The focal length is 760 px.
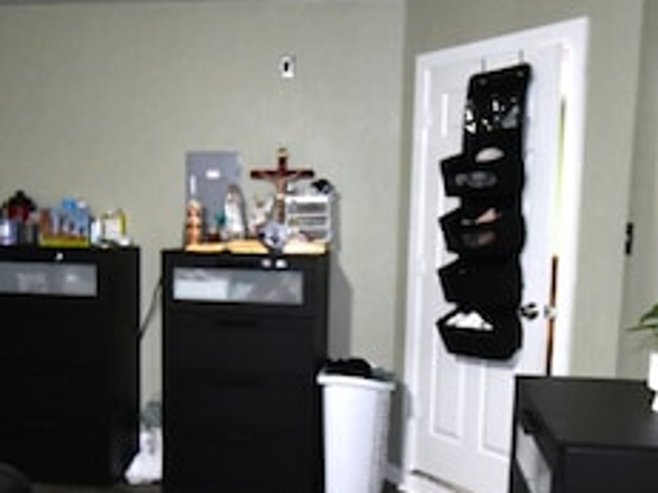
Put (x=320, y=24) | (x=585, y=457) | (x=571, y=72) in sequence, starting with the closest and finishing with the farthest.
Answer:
(x=585, y=457), (x=571, y=72), (x=320, y=24)

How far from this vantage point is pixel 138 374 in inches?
154

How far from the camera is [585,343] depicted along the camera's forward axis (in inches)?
118

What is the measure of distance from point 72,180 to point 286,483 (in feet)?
6.41

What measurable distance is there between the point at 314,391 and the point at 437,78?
156 centimetres

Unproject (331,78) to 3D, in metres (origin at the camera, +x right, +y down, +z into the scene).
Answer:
(0.00, -0.82, 3.87)

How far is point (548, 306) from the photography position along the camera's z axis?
3.16 m

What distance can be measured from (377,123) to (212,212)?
0.95 m

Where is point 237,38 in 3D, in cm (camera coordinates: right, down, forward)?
(-47, -103, 392)

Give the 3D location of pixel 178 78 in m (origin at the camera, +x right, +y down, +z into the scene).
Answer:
(-0.78, -0.85, 3.96)

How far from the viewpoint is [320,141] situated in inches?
153

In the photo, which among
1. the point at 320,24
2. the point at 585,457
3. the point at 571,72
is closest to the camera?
the point at 585,457

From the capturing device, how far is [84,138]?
13.2ft

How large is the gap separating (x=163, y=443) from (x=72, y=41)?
2.14m

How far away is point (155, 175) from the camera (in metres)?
3.98

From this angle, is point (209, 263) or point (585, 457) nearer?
point (585, 457)

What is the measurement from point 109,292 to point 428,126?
1.71 m

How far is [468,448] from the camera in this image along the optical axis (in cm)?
340

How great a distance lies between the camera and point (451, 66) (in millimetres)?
3580

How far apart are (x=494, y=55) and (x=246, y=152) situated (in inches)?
51.0

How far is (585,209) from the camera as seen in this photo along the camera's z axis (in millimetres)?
3030

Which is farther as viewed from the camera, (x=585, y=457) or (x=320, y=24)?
(x=320, y=24)

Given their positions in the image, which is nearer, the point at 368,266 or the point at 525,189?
the point at 525,189
